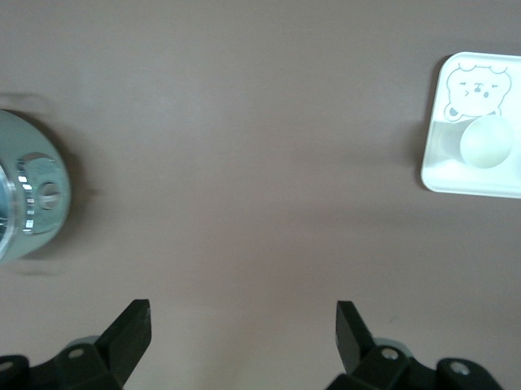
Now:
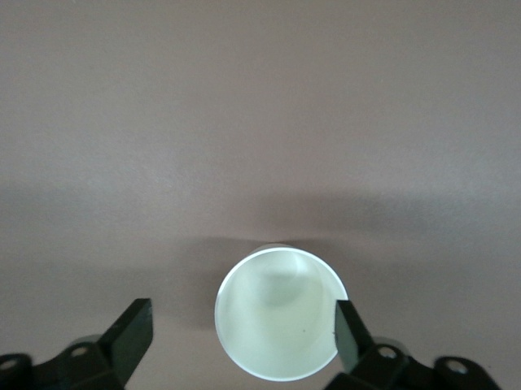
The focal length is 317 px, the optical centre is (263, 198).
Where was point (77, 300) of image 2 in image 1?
[157, 158]
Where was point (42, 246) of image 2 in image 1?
[139, 132]
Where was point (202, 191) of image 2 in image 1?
[215, 103]
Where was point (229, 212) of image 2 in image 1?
[229, 114]
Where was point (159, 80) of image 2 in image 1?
[191, 45]
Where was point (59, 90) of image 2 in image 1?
[141, 52]
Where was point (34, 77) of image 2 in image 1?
[129, 45]
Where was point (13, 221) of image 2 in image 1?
[125, 120]
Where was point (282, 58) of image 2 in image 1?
[253, 31]
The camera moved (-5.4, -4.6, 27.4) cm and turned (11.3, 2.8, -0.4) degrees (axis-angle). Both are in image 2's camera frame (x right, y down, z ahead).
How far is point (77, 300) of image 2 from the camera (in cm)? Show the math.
Match in image 1: (157, 158)
Lens distortion: small
Corrected for the turn = (157, 158) rotated by (-11.3, -2.8, 0.4) degrees = (140, 220)
Shift in y = 220 − 300 = -80 px
Pixels from centre = 220 − 198 = 22 px
Depth = (focal length × move down − pixels from centre × move ahead) ÷ shift = (317 × (-4.6) − 22 × 27.4) ÷ (-80) = (-1458.2 − 602.8) ÷ (-80) = -2061 ÷ (-80) = 25.8 cm
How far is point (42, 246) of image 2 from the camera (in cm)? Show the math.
Match in image 1: (139, 132)
Lens distortion: small
Corrected for the turn = (139, 132) rotated by (-11.3, -2.8, 0.4) degrees = (124, 194)
Shift in x = 124 − 42 = 82 px
Pixels from centre = 124 − 263 = -139 px
Depth = (focal length × move right − pixels from centre × move ahead) ÷ shift = (317 × (-5.4) − (-139) × 27.4) ÷ 82 = (-1711.8 − (-3808.6)) ÷ 82 = 2096.8 ÷ 82 = 25.6 cm
